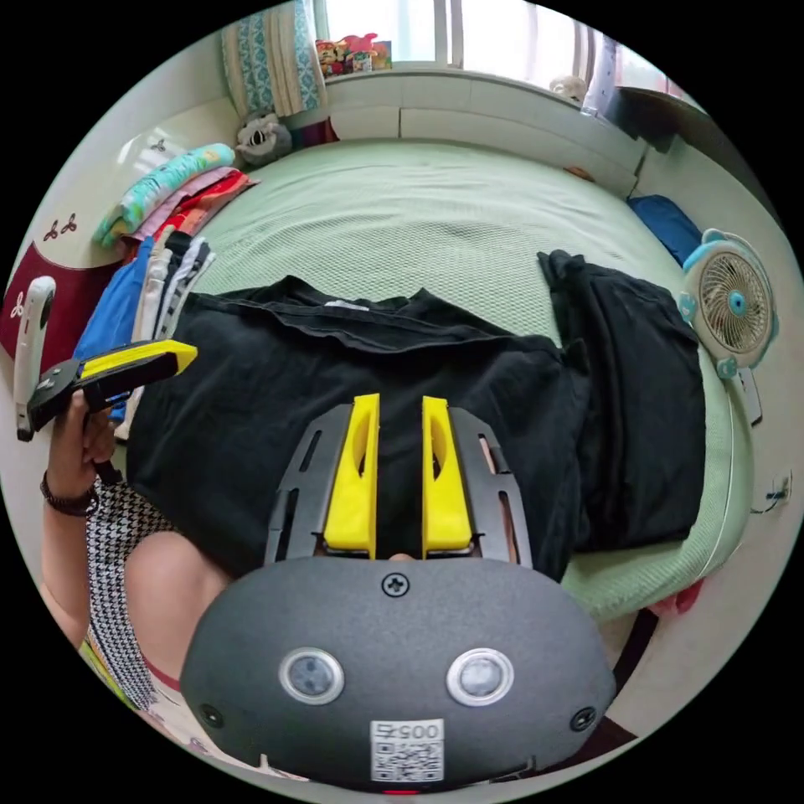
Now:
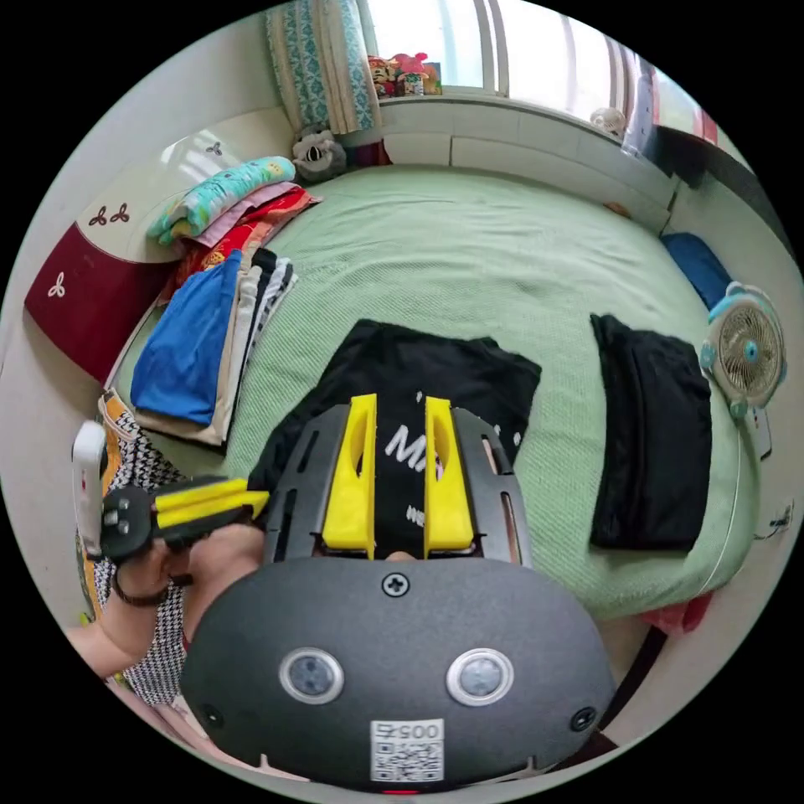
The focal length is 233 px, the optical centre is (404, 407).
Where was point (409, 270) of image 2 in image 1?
[324, 228]
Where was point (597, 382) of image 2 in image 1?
[549, 326]
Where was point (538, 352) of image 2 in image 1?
[469, 294]
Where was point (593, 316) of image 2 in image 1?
[541, 254]
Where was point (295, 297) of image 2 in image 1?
[208, 275]
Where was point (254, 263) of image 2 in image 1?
[166, 246]
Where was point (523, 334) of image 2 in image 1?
[449, 277]
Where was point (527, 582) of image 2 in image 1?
on the gripper
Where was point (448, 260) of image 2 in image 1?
[368, 214]
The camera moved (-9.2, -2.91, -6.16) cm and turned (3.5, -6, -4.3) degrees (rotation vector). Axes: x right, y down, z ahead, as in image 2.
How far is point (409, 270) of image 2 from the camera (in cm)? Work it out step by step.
Same point in image 1: (324, 228)
Lens distortion: too large to triangulate
Depth by eye ≈ 41.6 cm
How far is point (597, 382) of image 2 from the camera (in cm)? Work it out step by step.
Same point in image 1: (549, 326)
Lens distortion: too large to triangulate
Depth by eye ≈ 28.2 cm
